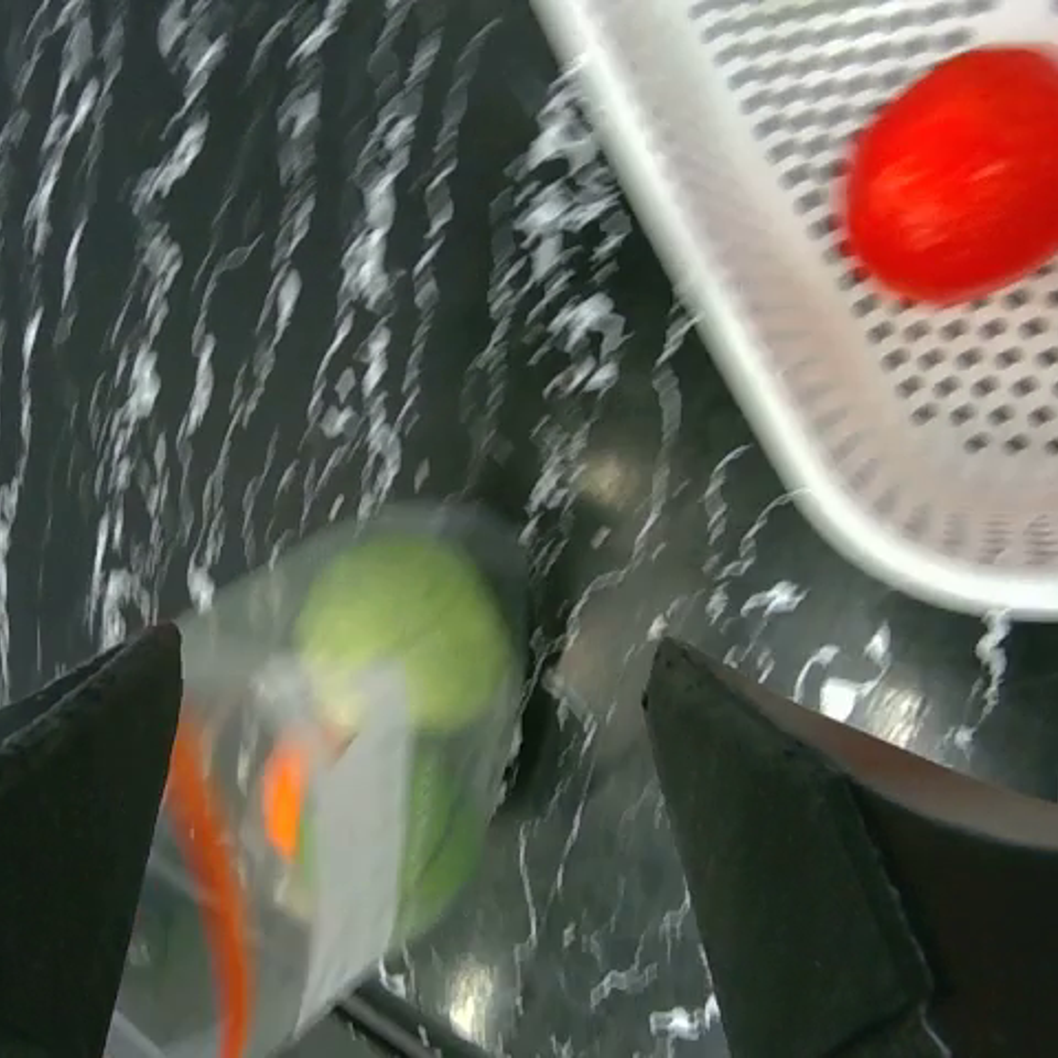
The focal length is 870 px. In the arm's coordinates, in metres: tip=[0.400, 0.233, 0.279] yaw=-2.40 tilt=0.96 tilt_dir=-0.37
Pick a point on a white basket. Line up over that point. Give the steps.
White basket: pixel (937, 435)
Spot straight below the gripper: (739, 558)
Gap right in the image ≈ 0.074 m
Gap up in the image ≈ 0.050 m
Image right, in the arm's axes = (cos(yaw), sin(yaw)) = (cos(-2.40), sin(-2.40)) = (-0.737, -0.675)
Image up, in the arm's axes = (-sin(yaw), cos(yaw)) = (0.675, -0.737)
Move = gap right * image right + gap up * image up = 0.074 * (-0.737, -0.675) + 0.050 * (0.675, -0.737) = (-0.021, -0.087) m
Target = tip + move = (0.400, 0.233) + (-0.021, -0.087) = (0.379, 0.146) m
Distance to move = sqrt((-0.021)^2 + (-0.087)^2) = 0.089 m
Lined up already (within 0.02 m)? 0.089 >= 0.02, so no
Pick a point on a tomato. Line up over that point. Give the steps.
Tomato: pixel (975, 175)
Spot straight below the gripper: (739, 558)
Gap right in the image ≈ 0.084 m
Gap up in the image ≈ 0.125 m
Image right, in the arm's axes = (cos(yaw), sin(yaw)) = (cos(-2.40), sin(-2.40)) = (-0.737, -0.675)
Image up, in the arm's axes = (-sin(yaw), cos(yaw)) = (0.675, -0.737)
Move = gap right * image right + gap up * image up = 0.084 * (-0.737, -0.675) + 0.125 * (0.675, -0.737) = (0.022, -0.149) m
Target = tip + move = (0.400, 0.233) + (0.022, -0.149) = (0.422, 0.084) m
Distance to move = sqrt(0.022^2 + (-0.149)^2) = 0.151 m
Lined up already (within 0.02 m)? 0.151 >= 0.02, so no
